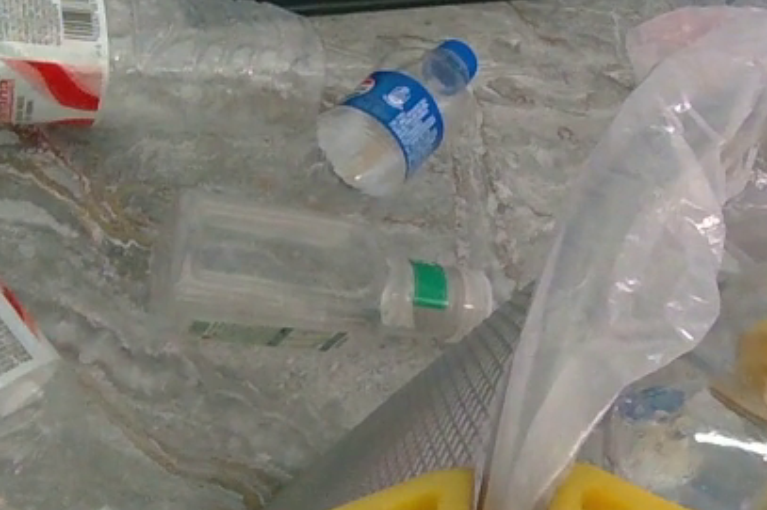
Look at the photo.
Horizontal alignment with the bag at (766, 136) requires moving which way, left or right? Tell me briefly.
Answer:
To grasp the bag at (766, 136), the jaws have to slide right.
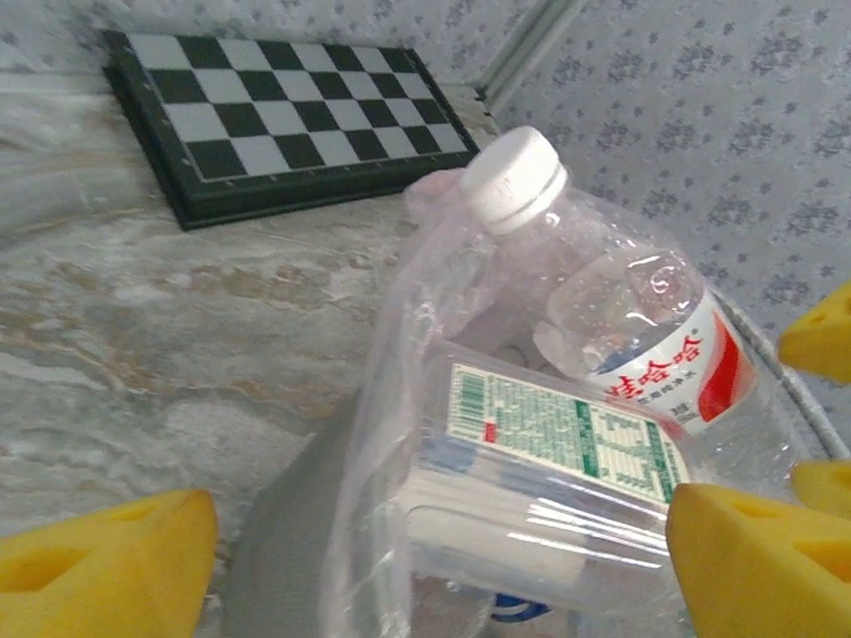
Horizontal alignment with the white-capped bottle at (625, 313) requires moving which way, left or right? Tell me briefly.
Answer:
To grasp the white-capped bottle at (625, 313), the jaws have to slide right.
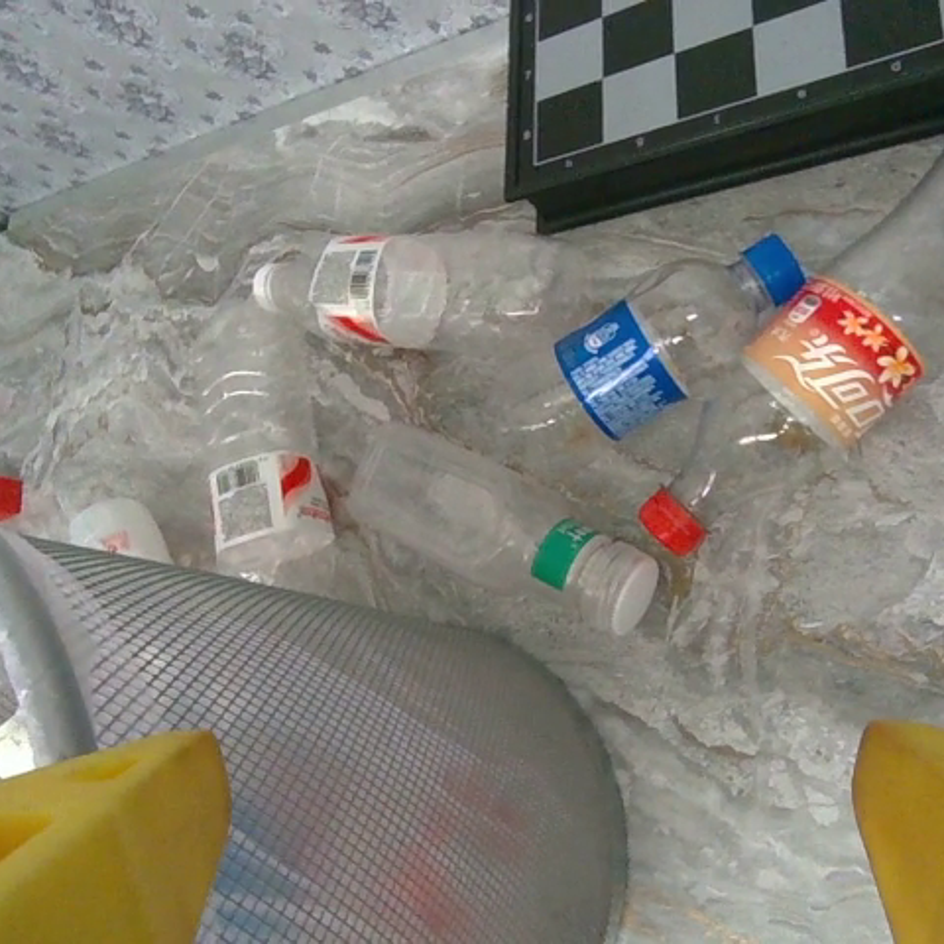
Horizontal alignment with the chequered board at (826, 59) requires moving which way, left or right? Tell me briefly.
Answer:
To grasp the chequered board at (826, 59), the jaws have to slide right.
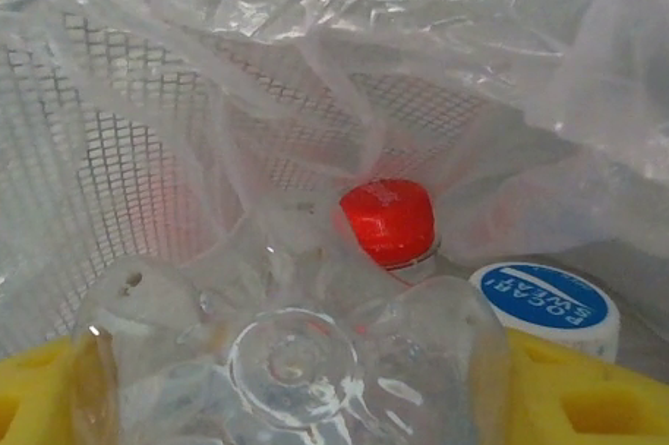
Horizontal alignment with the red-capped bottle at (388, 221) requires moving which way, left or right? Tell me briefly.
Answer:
To grasp the red-capped bottle at (388, 221), the jaws have to slide right.
